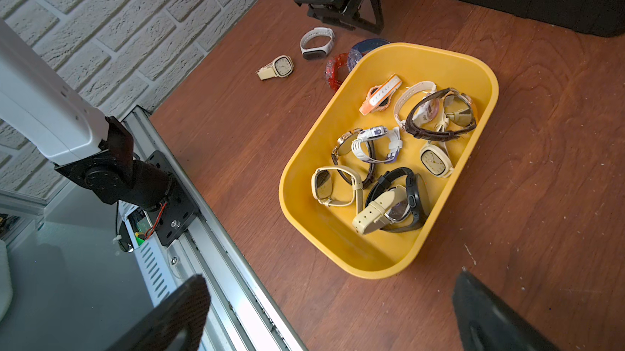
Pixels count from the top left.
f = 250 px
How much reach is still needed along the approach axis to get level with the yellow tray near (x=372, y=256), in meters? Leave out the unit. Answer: 0.13
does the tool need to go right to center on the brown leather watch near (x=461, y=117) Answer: Yes.
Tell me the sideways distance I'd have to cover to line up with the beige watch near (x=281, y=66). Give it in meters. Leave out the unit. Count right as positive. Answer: -0.10
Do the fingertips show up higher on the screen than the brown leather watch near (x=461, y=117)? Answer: No.
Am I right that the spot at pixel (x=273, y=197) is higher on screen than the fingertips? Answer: Yes.
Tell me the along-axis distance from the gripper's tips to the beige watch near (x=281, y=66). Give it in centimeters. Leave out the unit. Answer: 41
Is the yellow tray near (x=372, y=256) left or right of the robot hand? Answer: right
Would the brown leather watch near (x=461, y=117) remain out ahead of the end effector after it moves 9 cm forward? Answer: Yes.
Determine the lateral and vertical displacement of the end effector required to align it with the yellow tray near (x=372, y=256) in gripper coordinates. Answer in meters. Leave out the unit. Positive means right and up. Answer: [0.04, -0.13]
